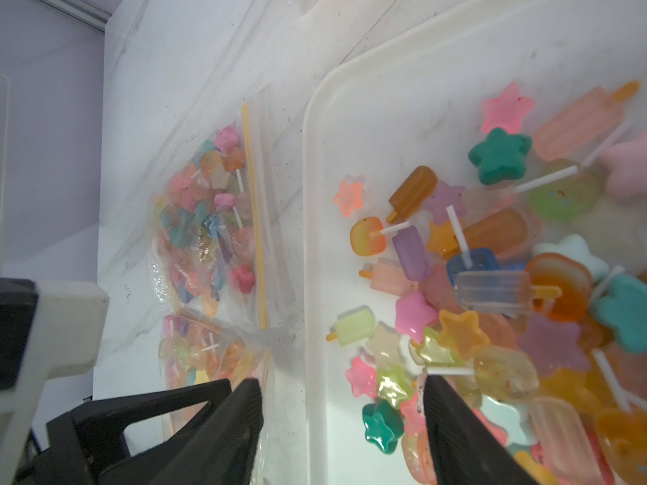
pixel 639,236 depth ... 0.09 meters
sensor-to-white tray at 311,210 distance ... 0.19 meters
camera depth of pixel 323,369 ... 0.19 meters
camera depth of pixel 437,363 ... 0.12 meters
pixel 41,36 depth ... 0.50 meters
